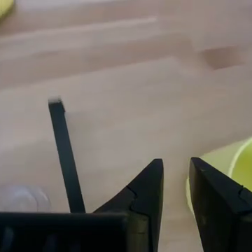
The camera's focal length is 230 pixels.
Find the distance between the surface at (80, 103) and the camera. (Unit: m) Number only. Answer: 0.386
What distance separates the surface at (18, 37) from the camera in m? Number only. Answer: 0.402
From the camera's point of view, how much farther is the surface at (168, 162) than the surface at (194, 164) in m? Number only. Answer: 0.138
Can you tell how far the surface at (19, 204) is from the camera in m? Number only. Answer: 0.337
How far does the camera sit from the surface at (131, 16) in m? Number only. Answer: 0.444
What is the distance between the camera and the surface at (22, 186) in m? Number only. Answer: 0.344
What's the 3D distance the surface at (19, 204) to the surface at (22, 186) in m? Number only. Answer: 0.024
